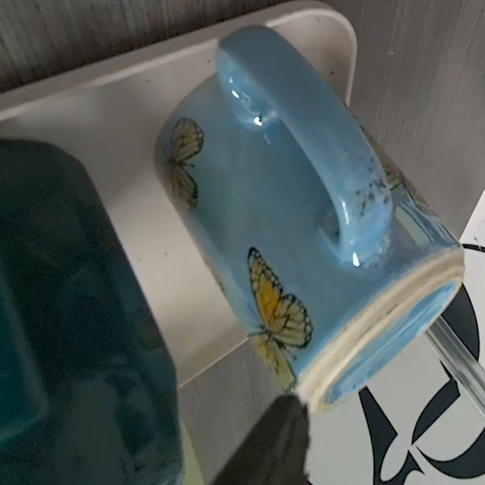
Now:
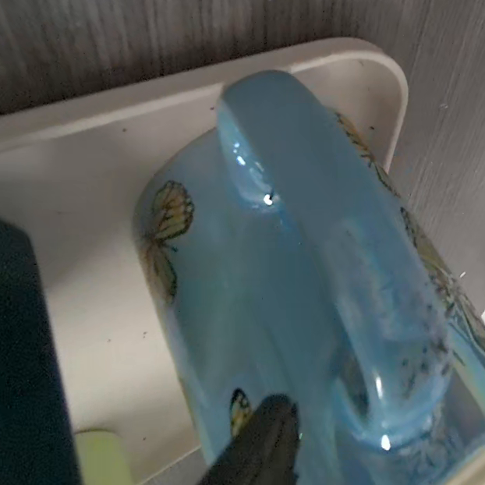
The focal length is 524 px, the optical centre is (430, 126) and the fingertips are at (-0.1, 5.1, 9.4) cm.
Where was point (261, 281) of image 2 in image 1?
[260, 176]
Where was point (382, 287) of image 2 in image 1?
[345, 160]
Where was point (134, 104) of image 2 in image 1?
[155, 58]
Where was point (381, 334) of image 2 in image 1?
[345, 186]
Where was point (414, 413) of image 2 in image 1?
[370, 234]
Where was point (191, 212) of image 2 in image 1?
[202, 138]
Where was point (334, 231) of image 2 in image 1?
[312, 130]
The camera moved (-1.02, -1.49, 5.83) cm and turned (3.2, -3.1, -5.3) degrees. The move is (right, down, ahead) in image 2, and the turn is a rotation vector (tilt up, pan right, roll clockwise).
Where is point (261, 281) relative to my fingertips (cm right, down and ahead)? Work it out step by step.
Same point in image 1: (260, 176)
Lens distortion: small
Corrected for the turn = (260, 176) rotated by (-3.2, 3.1, 5.3) degrees = (285, 190)
Shift in y = 190 - 281 = -91 px
Pixels from centre = 190 - 126 = 64 px
Depth = (focal length * move down - pixels from centre * move ahead) / shift = (524 * (-1.49) - 64 * 5.83) / (-91) = (-780.76 - 373.12) / (-91) = -1153.88 / (-91) = 12.7 cm
Right of the camera ~ -4.1 cm
Down from the camera ~ 3.5 cm
From the fingertips = (right, down, depth) - fingertips = (-4.1, 3.5, 12.7) - (-0.1, 5.1, 9.4) = (-4.0, -1.6, 3.3) cm
Would closing now pinch that exact spot? no
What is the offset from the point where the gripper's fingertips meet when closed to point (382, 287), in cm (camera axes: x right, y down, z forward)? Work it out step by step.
Same point in image 1: (345, 160)
Lens distortion: small
Corrected for the turn = (345, 160) rotated by (-3.2, 3.1, 5.3) degrees = (369, 182)
Shift in y = 182 - 287 = -105 px
Pixels from centre = 182 - 126 = 56 px
Depth = (focal length * move down - pixels from centre * move ahead) / shift = (524 * (-1.49) - 56 * 5.83) / (-105) = (-780.76 - 326.48) / (-105) = -1107.24 / (-105) = 10.5 cm
Right of the camera ~ -1.0 cm
Down from the camera ~ 3.1 cm
From the fingertips = (right, down, depth) - fingertips = (-1.0, 3.1, 10.5) - (-0.1, 5.1, 9.4) = (-0.9, -2.0, 1.1) cm
Would closing now pinch that exact spot? no
